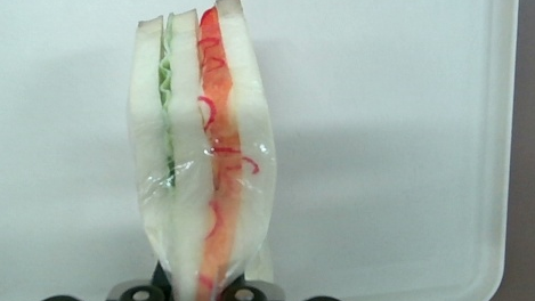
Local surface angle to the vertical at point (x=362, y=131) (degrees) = 90
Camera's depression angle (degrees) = 74
